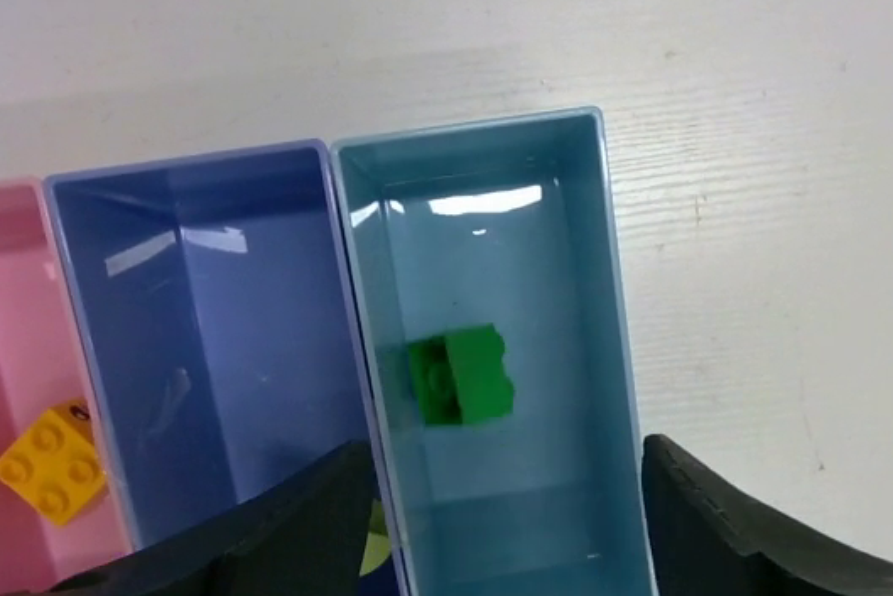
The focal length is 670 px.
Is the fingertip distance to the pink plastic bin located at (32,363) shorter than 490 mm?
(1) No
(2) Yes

2

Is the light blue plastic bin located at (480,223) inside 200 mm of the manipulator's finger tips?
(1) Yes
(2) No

1

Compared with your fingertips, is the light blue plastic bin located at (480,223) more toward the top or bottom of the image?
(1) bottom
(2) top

2

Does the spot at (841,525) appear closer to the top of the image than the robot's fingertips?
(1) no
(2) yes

1

